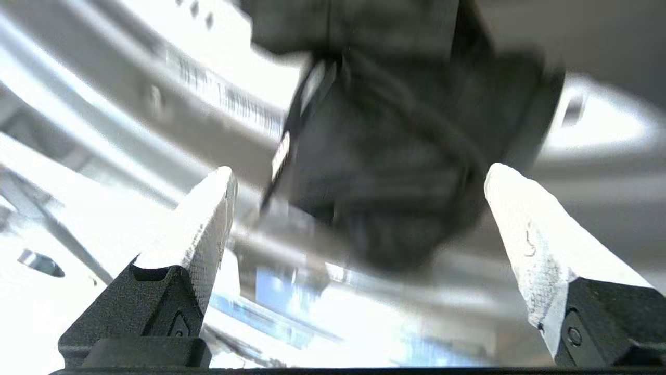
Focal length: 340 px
(1) distance from camera to the spot at column 471, row 247, in centimeters?
Solution: roughly 18.7 cm
(2) what depth is the spot at column 289, row 23 at
In centimeters, please.
Solution: roughly 17.2 cm
(3) Can you tell how far the spot at column 159, row 189 is from the camera, in centimeters?
Solution: roughly 22.0 cm
